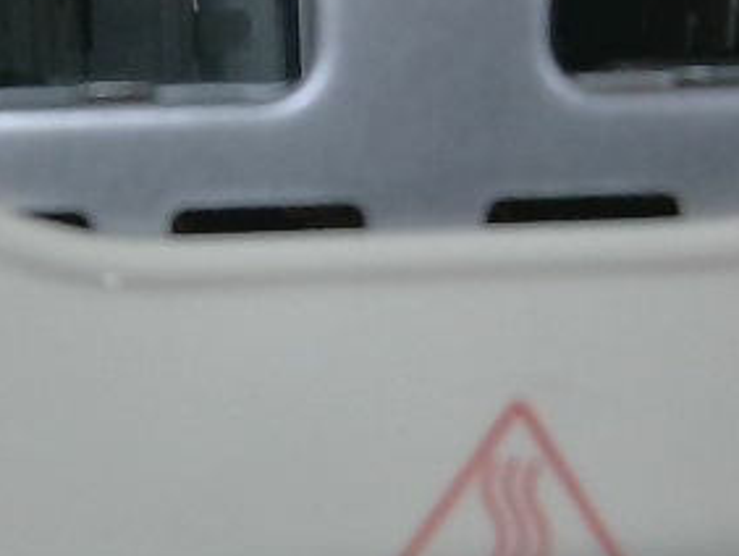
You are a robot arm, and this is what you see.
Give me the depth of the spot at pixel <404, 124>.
8.5cm
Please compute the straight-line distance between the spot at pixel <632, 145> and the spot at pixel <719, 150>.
0.6cm
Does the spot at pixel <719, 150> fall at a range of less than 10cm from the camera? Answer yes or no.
yes
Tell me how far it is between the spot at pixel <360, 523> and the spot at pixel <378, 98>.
3.0cm
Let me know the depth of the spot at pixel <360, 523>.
8.4cm
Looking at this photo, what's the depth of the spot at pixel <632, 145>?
8.6cm
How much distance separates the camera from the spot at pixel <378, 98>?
8.5cm
